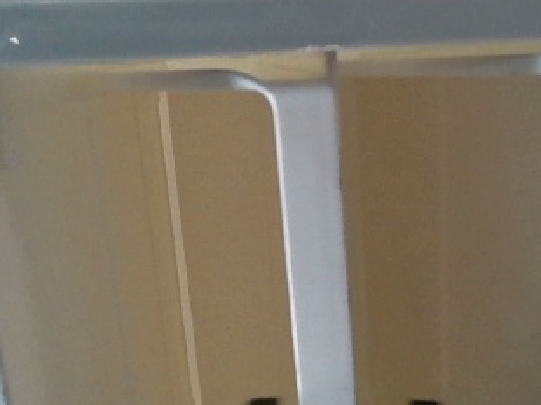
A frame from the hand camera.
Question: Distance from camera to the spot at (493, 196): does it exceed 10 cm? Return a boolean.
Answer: True

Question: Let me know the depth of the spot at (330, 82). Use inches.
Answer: 4.9 in.

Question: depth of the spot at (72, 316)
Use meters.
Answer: 0.175 m.

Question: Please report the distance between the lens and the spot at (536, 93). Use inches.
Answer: 6.6 in.

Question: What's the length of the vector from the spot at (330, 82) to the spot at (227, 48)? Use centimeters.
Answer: 2.0 cm.

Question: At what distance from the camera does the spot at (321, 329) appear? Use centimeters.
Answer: 13.4 cm.

